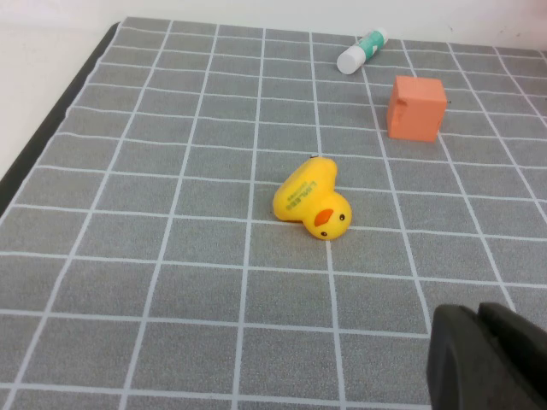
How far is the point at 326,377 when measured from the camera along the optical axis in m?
0.251

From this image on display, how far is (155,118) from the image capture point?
40.5 centimetres

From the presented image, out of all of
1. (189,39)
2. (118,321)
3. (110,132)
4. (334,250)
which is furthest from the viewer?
(189,39)

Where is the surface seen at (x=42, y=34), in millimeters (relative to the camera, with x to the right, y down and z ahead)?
(-222, -178, 510)

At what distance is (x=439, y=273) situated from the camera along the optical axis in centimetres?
30.8

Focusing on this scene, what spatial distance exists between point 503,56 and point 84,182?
0.455m

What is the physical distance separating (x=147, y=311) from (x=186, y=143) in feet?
0.505

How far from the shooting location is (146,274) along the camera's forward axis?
11.30 inches

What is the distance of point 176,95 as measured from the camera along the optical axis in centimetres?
43.5

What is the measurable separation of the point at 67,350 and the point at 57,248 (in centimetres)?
7.0

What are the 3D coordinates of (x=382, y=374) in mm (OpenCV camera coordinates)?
(55, 77, 255)

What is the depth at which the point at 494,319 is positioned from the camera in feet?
0.335

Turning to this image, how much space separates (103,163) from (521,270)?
277 millimetres

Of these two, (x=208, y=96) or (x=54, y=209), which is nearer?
(x=54, y=209)

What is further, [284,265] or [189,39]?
[189,39]

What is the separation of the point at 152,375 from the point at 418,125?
277 mm

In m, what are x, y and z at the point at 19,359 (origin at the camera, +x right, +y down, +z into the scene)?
(-0.116, 0.066, 0.242)

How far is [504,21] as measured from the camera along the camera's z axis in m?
0.565

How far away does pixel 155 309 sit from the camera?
27.0 centimetres

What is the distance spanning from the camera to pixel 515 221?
13.78 inches

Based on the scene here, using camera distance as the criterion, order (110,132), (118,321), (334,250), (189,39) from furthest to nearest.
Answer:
1. (189,39)
2. (110,132)
3. (334,250)
4. (118,321)

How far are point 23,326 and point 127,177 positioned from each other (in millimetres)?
125

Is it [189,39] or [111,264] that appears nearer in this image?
[111,264]
